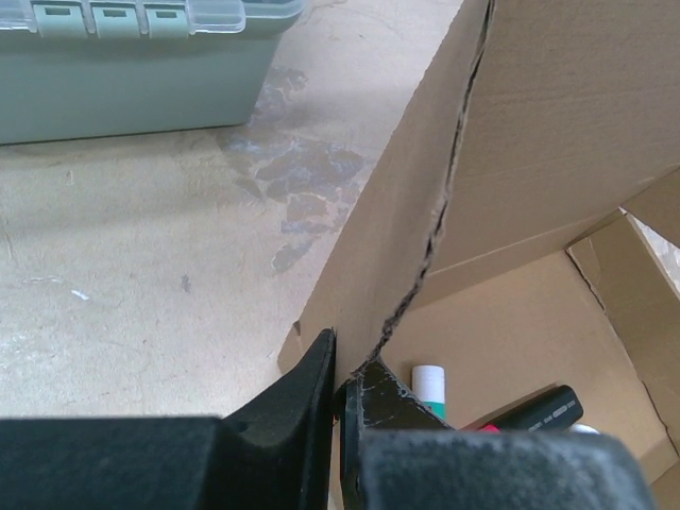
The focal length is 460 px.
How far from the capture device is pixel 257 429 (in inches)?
2.93

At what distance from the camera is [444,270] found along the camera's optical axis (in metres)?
0.256

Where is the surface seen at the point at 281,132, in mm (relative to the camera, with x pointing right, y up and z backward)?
(-42, 89, -335)

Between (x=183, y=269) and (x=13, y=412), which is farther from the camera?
(x=183, y=269)

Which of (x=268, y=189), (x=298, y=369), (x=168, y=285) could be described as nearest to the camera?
(x=298, y=369)

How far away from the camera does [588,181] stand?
215 mm

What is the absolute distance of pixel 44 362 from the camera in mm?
235

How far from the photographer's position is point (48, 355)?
23.7 cm

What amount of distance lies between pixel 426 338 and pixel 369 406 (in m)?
0.222

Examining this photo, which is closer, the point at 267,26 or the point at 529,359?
the point at 267,26

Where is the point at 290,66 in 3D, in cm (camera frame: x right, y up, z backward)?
(-3.9, 14.9, -36.5)

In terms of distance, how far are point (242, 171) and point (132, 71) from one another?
0.306 ft

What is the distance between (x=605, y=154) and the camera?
0.623 feet

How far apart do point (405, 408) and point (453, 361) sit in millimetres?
227

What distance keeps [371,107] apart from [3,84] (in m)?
0.240

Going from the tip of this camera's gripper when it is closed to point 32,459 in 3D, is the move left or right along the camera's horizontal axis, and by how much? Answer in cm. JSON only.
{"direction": "left", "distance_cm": 2.5}

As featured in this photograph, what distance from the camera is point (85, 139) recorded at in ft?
0.948

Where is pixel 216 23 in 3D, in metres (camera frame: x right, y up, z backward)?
(-0.056, 0.105, -0.211)

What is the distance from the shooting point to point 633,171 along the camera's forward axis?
9.00 inches

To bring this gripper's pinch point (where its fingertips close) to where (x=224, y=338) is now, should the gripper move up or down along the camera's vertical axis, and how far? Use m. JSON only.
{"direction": "down", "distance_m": 0.022}

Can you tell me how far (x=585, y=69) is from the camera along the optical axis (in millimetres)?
122

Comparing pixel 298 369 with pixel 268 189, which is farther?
pixel 268 189

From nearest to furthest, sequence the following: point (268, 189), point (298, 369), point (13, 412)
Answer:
point (298, 369) → point (13, 412) → point (268, 189)

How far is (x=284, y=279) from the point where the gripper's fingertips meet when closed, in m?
0.147

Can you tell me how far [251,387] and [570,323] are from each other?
241 mm

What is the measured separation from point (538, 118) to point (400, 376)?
190mm

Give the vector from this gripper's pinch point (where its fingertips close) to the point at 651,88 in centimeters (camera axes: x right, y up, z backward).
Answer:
(10.4, 8.2, -0.1)
